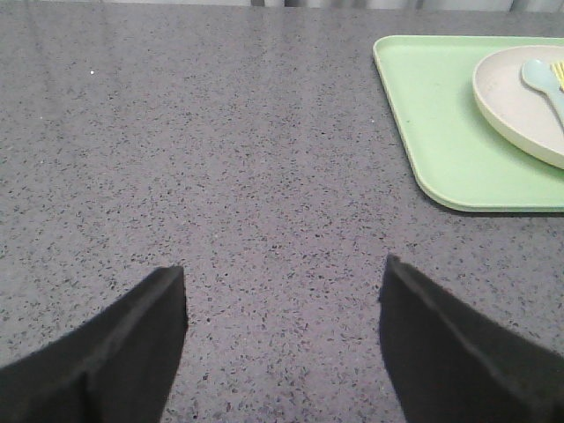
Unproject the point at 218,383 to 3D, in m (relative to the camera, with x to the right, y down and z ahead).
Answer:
(-0.034, 0.101, 0.228)

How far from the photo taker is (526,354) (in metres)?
0.07

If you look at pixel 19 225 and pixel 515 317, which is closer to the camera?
pixel 515 317

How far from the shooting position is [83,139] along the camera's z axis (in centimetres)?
36.9

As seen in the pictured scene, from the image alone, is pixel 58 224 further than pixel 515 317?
Yes

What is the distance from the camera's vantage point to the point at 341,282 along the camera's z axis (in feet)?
0.90

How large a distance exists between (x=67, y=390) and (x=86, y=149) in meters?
0.33

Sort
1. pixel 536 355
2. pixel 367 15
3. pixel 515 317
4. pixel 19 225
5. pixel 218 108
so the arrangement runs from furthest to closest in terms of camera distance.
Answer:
pixel 367 15 → pixel 218 108 → pixel 19 225 → pixel 515 317 → pixel 536 355

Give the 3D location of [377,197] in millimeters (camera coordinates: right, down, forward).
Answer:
(72, 5, 328)

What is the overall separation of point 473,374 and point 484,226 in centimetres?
26.4

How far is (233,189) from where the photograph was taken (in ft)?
1.08

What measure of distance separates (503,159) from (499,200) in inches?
2.02

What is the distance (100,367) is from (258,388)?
0.572ft

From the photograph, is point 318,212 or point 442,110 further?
point 442,110

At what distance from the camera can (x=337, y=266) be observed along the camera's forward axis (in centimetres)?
28.2

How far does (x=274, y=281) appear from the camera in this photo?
273 millimetres

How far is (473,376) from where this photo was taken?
73mm

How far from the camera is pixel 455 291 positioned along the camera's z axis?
27.3 cm

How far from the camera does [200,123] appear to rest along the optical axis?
39.0 cm

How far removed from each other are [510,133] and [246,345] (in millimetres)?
269

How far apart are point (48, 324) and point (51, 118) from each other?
21.2 centimetres

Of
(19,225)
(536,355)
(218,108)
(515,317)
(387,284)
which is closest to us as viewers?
(536,355)

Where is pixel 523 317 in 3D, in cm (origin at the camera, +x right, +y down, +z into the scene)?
(14.4, 7.6, 26.2)
